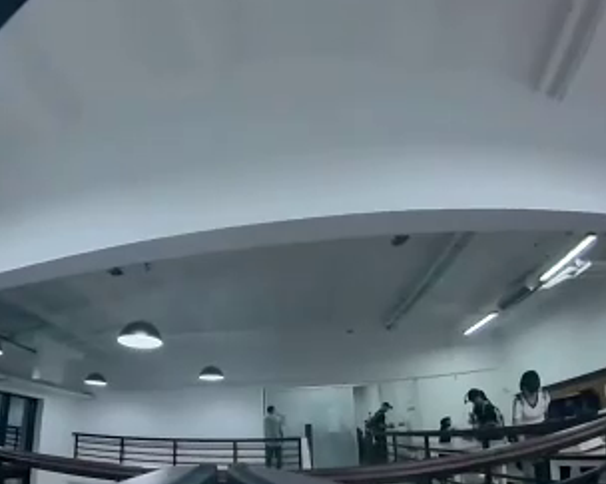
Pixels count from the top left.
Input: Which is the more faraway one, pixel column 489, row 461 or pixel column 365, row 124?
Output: Farther: pixel column 365, row 124
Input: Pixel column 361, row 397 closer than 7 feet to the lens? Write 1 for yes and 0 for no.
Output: 0
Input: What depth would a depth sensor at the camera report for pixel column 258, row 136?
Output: Approximately 6.5 feet.
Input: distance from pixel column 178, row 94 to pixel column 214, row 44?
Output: Just about 1.5 feet.
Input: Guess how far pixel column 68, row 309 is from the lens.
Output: Pixel column 68, row 309 sits about 12.4 feet away.
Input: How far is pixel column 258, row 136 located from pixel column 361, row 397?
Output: Straight line: 17.4 feet.
